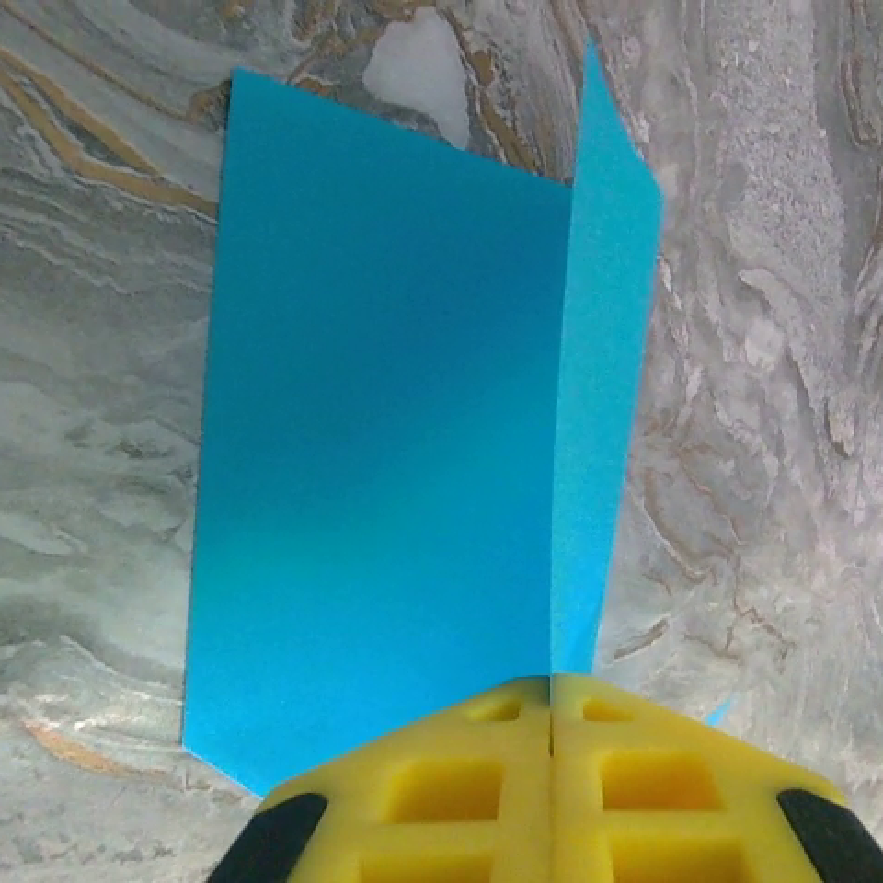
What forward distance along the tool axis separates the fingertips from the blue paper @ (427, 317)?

46 mm

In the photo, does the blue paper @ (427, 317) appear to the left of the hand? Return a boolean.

true

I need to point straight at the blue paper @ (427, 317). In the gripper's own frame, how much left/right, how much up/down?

left by 19 mm, then up by 39 mm

